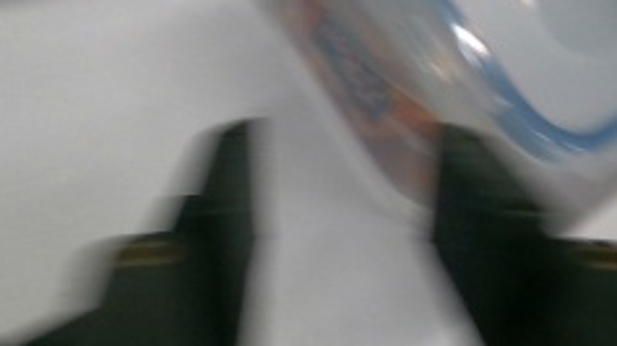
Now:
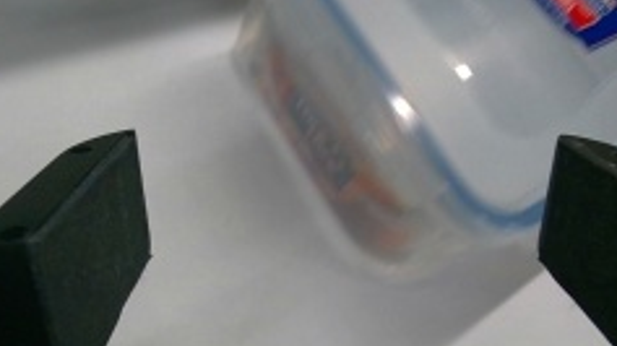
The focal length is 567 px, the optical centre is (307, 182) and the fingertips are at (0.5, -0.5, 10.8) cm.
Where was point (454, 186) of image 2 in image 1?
[519, 106]
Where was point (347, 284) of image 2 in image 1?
[381, 228]
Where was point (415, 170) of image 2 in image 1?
[473, 92]
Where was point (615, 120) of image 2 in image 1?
out of view
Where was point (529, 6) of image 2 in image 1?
out of view
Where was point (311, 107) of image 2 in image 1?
[344, 35]
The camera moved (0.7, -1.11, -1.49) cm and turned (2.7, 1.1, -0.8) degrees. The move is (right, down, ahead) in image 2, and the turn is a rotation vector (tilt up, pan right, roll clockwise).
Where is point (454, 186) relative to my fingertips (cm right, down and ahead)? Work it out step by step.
Match in image 1: (519, 106)
Lens distortion: small
With the camera's turn undone = (519, 106) rotated by (-2.7, -1.1, 0.8) degrees = (506, 136)
Parallax in x = 506 - 454 = 52 px
Pixels from centre = 506 - 307 = 199 px
Depth = (focal length × move right - pixels from centre × move ahead) / parallax = (567 × 0.7 - 199 × (-1.49)) / 52 = (396.9 - (-296.51)) / 52 = 693.41 / 52 = 13.3 cm
Right of the camera = (x - centre x) × depth / focal length = (454 - 307) × 13.3 / 567 = 3.4 cm
Down from the camera = (y - centre y) × depth / focal length = (186 - 182) × 13.3 / 567 = 0.1 cm
From the fingertips = (right, down, depth) - fingertips = (3.4, 0.1, 13.3) - (0.5, -0.5, 10.8) = (2.9, 0.6, 2.5) cm
Is that point where the fingertips would close? no
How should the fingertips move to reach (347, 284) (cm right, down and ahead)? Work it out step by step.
Match in image 1: (381, 228)
Lens distortion: small
With the camera's turn undone = (381, 228) rotated by (-2.7, -1.1, 0.8) degrees = (369, 256)
Parallax in y = 256 - 284 = -28 px
Pixels from centre = 256 - 182 = 74 px
Depth = (focal length × move down - pixels from centre × move ahead) / parallax = (567 × (-1.11) - 74 × (-1.49)) / (-28) = (-629.37 - (-110.26)) / (-28) = -519.11 / (-28) = 18.5 cm
Right of the camera = (x - centre x) × depth / focal length = (347 - 307) × 18.5 / 567 = 1.3 cm
Down from the camera = (y - centre y) × depth / focal length = (284 - 182) × 18.5 / 567 = 3.3 cm
From the fingertips = (right, down, depth) - fingertips = (1.3, 3.3, 18.5) - (0.5, -0.5, 10.8) = (0.8, 3.8, 7.7) cm
Is that point where the fingertips would close? no
